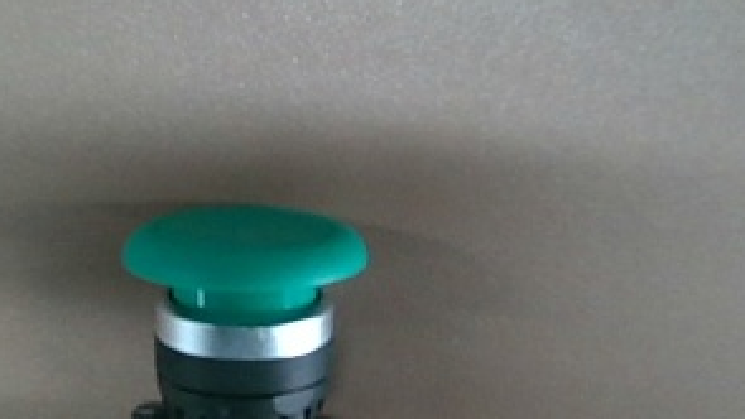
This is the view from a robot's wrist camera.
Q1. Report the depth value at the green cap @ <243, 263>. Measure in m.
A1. About 0.151m.

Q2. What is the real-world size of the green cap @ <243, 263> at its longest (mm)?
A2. About 38mm.

